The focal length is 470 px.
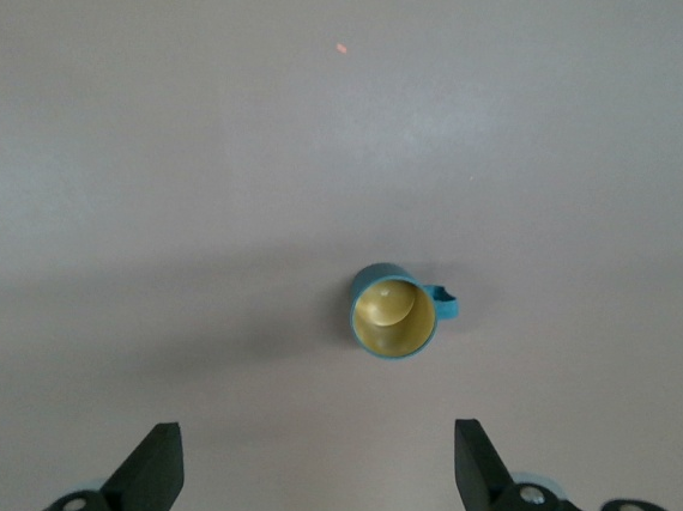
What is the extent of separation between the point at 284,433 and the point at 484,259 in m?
0.313

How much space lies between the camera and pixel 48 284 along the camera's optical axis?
1.722 ft

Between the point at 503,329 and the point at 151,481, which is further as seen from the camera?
the point at 503,329

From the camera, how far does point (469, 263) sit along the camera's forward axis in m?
0.520

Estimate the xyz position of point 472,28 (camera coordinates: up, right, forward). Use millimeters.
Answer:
(237, 136, 479)

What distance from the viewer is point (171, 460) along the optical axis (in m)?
0.142

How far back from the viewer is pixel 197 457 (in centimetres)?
55.9

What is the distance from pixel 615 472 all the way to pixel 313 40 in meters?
0.621

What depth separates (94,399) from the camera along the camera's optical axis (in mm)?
547

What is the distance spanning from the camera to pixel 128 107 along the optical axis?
0.493 metres

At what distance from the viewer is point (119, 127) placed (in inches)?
19.55

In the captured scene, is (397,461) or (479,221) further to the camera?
(397,461)

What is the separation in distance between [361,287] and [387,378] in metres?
0.135

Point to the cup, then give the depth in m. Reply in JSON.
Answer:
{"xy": [393, 312], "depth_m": 0.526}

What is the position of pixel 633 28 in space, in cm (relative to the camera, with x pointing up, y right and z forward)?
(23.8, 30.5, 47.8)

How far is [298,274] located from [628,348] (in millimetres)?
397

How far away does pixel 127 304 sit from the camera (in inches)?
20.81

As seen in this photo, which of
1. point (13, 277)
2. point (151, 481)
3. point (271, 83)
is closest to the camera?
point (151, 481)
